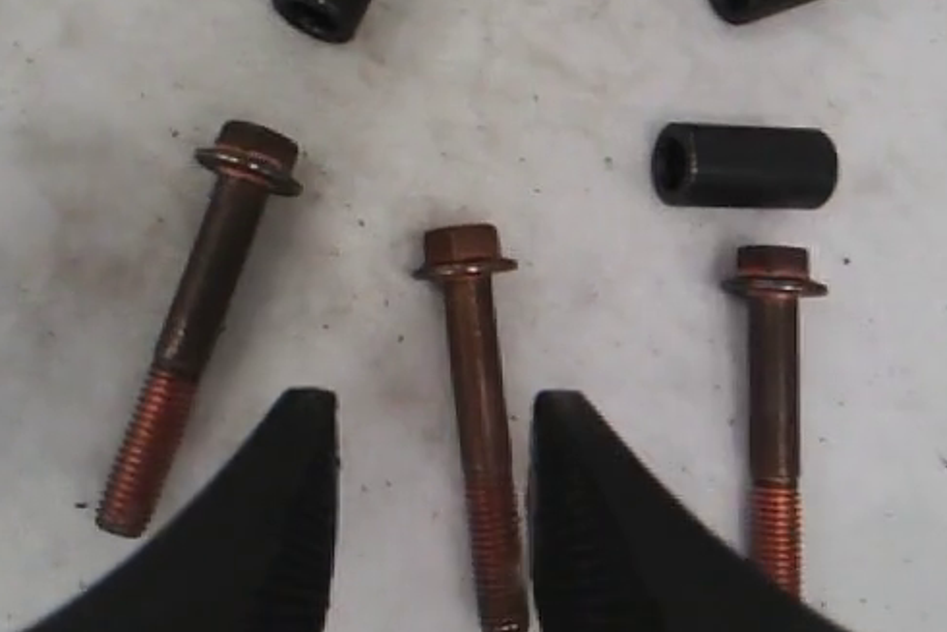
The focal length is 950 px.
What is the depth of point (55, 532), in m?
0.163
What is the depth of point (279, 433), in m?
0.101
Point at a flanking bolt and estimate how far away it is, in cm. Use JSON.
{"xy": [198, 327], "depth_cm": 16.5}
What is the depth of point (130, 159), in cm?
18.1
